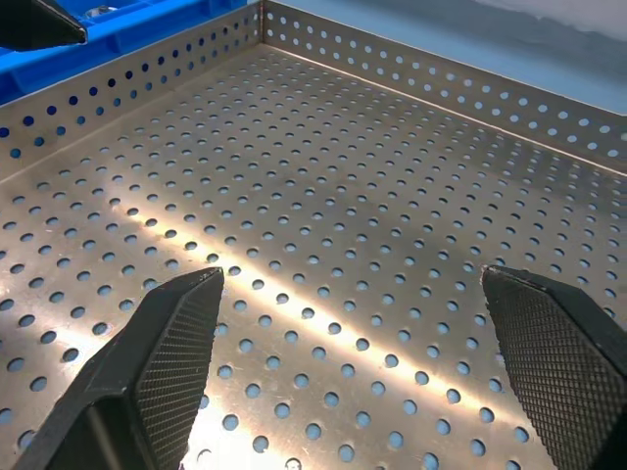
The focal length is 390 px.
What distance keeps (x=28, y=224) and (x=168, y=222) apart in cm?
8.4

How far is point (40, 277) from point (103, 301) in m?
0.041

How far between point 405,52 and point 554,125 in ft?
0.501

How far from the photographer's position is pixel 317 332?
8.08 inches

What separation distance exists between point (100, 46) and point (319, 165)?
0.185 meters

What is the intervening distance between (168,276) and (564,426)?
0.642 ft

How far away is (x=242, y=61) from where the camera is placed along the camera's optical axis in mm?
400

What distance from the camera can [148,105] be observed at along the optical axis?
33.2 cm

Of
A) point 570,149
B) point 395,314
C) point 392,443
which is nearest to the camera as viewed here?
point 392,443

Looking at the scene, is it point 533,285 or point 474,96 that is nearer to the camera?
point 533,285

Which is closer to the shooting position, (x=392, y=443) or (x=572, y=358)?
(x=572, y=358)

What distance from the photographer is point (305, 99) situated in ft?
1.195

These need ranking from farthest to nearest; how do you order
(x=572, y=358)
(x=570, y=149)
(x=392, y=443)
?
(x=570, y=149), (x=392, y=443), (x=572, y=358)

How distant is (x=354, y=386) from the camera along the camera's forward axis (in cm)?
18.9

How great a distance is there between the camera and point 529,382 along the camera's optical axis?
8.1cm

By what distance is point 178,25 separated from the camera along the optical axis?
33.5 cm

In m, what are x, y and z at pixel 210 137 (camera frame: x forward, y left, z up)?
(0.311, 0.079, 0.079)

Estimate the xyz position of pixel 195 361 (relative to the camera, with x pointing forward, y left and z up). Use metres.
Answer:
(0.079, 0.023, -0.026)

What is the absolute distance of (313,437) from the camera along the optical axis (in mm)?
173

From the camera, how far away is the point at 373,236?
25.7cm

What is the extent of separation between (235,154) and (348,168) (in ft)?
0.291

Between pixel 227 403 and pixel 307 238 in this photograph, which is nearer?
pixel 227 403

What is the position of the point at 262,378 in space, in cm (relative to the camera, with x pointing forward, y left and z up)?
(18.6, 2.2, -6.9)
